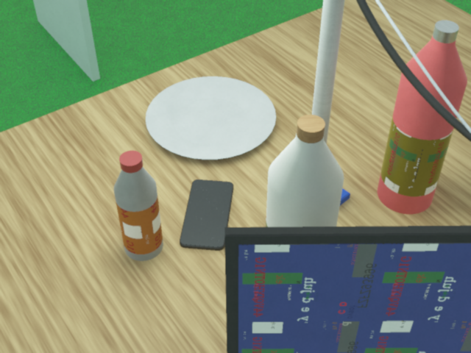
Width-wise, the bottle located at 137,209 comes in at 6 cm.
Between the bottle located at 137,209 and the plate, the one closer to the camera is the bottle.
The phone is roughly 7 cm across.
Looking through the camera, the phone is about 104 cm away.
